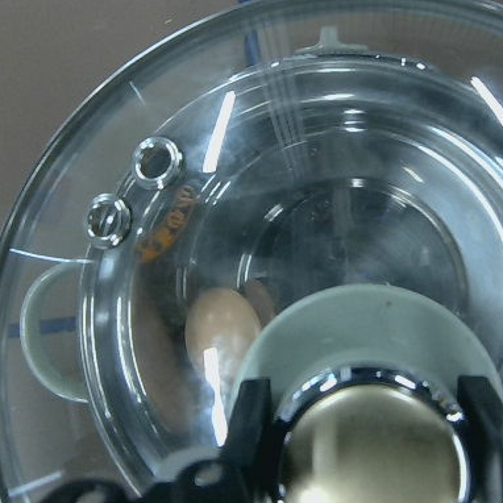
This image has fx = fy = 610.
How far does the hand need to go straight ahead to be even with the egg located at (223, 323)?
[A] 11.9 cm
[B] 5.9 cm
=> [A]
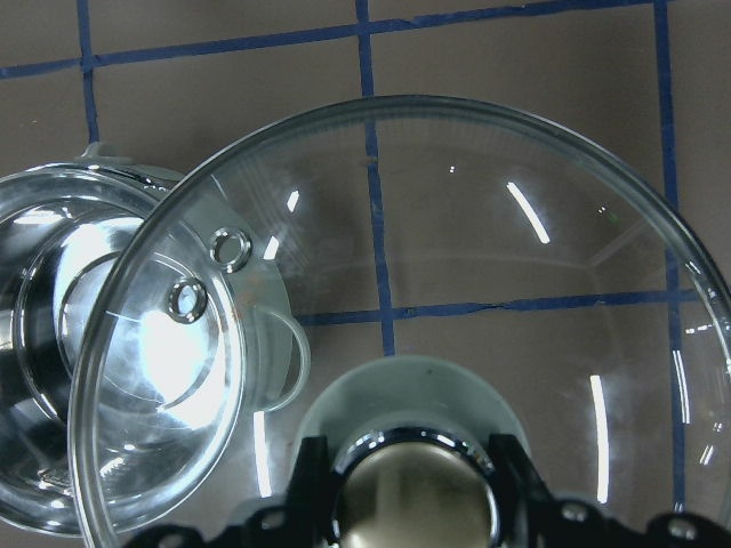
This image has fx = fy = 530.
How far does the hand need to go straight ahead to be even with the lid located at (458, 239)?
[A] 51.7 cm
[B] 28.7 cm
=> [B]
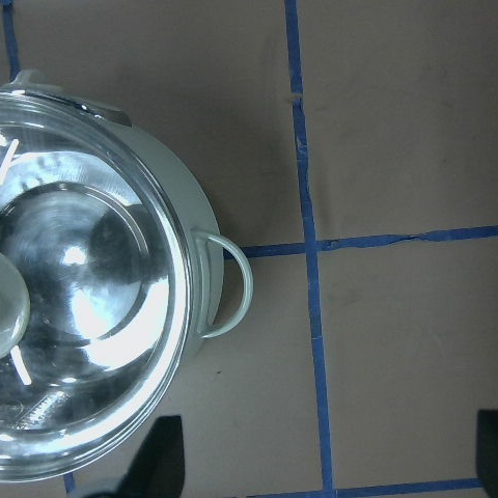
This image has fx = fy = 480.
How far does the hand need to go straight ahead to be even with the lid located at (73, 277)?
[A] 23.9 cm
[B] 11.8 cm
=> [A]
